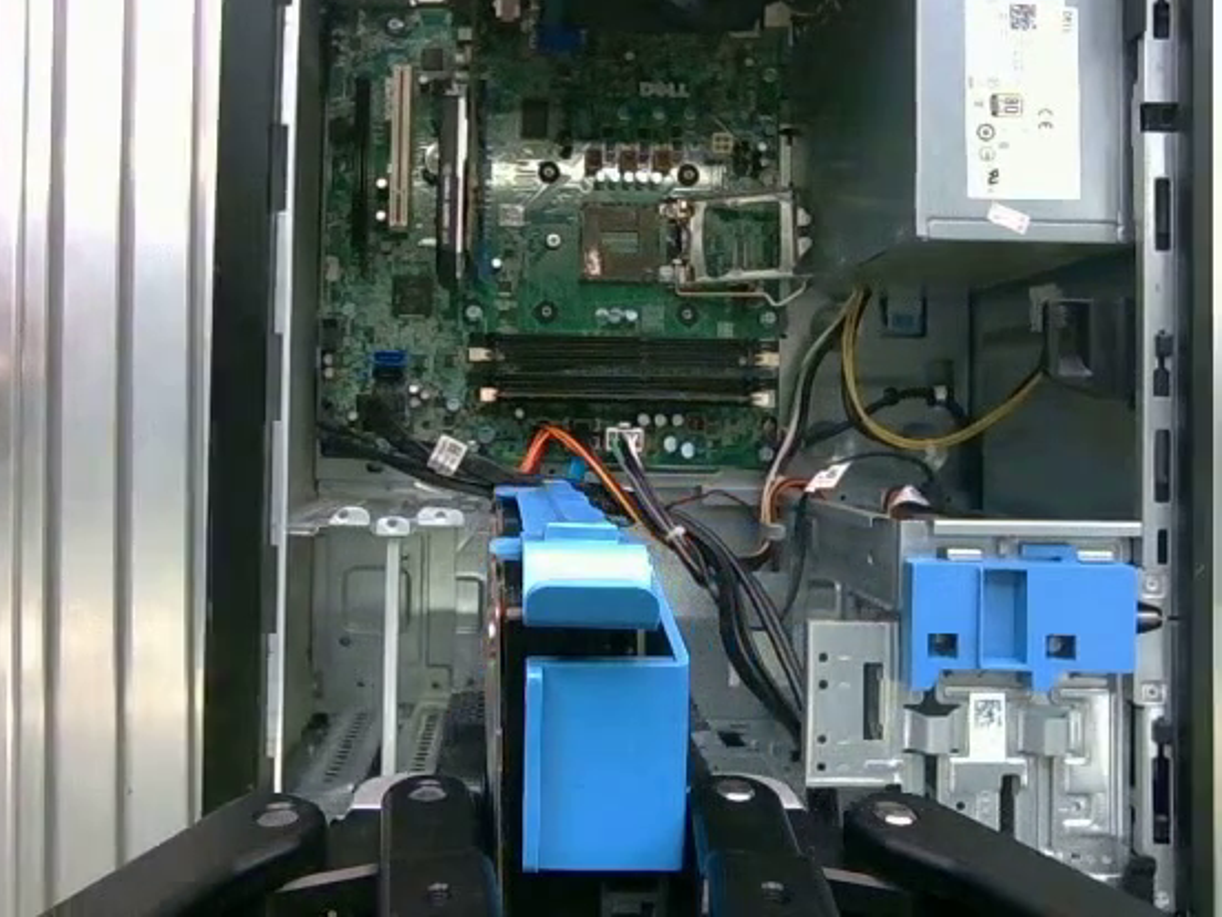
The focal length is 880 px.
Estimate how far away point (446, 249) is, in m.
0.400
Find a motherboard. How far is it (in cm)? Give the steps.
Location: (561, 229)
Edges: (324, 228), (797, 248)
Size in the image = sqrt((797 - 324)**2 + (248 - 228)**2) = 473 px
Physical size ~ 24.6 cm
Depth = focal length * physical size / size in the image = 880 * 24.6 / 473 = 45.8 cm
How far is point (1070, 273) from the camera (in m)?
0.370
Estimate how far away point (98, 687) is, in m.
0.482
